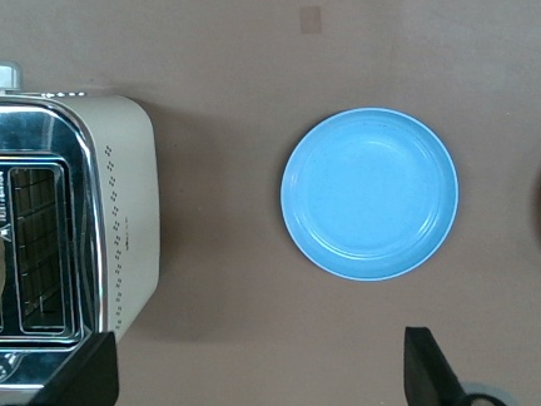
In which lateral direction, left or right, does the blue plate at [370, 179] sit relative to the gripper?
Options: right | left
right
Distance, please: fingertips to the toaster at [63, 161].
Options: 28 cm | 42 cm
28 cm
What's the distance from my viewpoint to the blue plate at [370, 179]?
Options: 40 cm | 56 cm
56 cm
